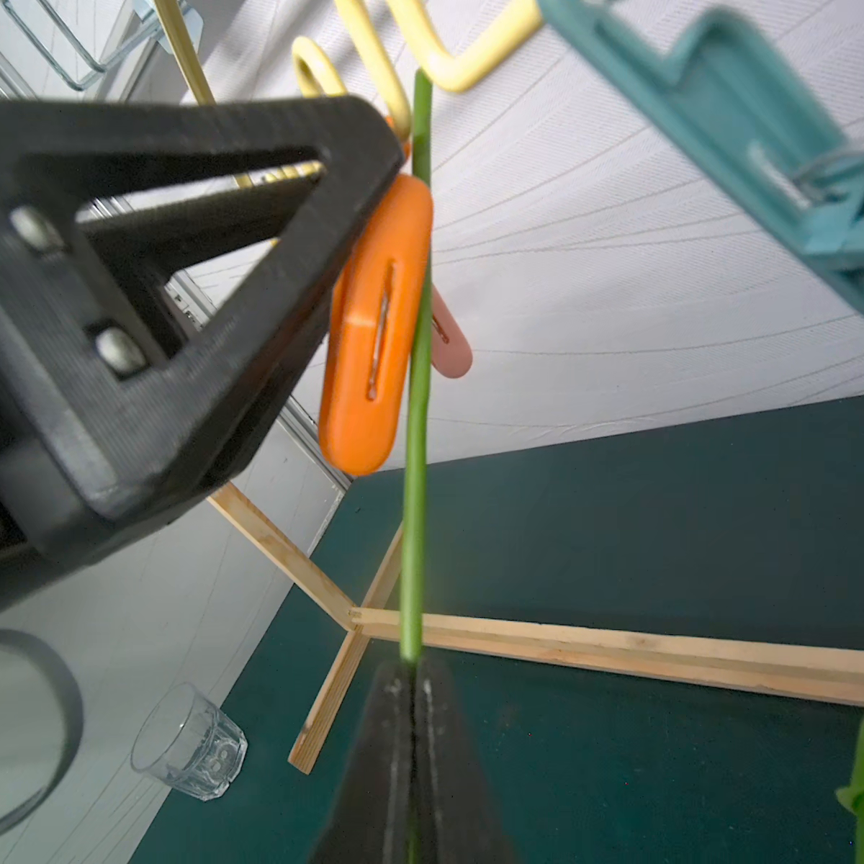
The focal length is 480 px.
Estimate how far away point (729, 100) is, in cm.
6.5
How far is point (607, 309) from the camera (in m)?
0.505
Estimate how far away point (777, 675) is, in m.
0.298
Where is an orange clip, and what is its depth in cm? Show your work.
Location: (379, 286)
Edge pixels: (344, 471), (399, 176)
Span in the image = sqrt((399 - 344)**2 + (471 - 176)**2) = 300 px
Physical span ~ 5.9 cm
Depth = focal length * physical span / span in the image = 480 * 5.9 / 300 = 9.4 cm
